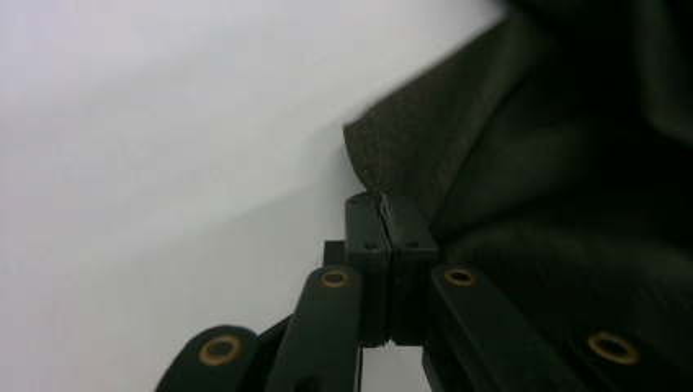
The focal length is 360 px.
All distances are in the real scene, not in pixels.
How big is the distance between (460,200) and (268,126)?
84 millimetres

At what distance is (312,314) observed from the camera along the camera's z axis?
0.062m

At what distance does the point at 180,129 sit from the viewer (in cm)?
12.9

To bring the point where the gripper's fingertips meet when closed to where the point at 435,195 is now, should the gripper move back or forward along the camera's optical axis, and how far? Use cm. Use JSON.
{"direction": "forward", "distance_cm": 2.9}

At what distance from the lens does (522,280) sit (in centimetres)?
12.4

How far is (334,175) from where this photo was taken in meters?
0.123

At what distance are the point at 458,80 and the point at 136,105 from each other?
134 millimetres

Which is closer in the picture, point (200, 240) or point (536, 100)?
point (200, 240)

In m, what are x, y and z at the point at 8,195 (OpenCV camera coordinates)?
(-0.107, 0.000, 0.112)

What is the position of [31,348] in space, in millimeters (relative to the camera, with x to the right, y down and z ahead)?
(-90, 44, 101)

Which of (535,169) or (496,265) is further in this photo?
(535,169)

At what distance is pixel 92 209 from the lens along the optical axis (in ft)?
0.378

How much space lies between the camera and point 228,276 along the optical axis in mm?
118

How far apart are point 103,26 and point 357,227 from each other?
130 mm

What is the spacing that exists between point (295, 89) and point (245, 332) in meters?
0.107

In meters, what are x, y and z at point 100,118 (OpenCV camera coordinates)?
(-0.087, -0.028, 0.125)

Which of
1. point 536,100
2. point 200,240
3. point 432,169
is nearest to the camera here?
point 200,240

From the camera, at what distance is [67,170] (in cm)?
11.7

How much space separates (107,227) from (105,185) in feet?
0.049

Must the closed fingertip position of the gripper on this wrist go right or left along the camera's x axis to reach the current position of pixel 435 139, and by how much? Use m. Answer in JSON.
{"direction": "right", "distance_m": 0.028}

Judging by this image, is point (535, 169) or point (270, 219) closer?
point (270, 219)

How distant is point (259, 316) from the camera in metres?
0.116

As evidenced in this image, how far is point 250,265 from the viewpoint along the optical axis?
0.120 metres

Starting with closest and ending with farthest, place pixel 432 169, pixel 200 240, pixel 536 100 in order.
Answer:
pixel 200 240, pixel 432 169, pixel 536 100

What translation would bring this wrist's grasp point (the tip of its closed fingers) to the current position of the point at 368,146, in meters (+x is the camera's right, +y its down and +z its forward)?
(-0.002, -0.026, 0.015)

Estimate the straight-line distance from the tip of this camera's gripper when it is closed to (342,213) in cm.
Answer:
1.2

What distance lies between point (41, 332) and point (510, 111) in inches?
7.87
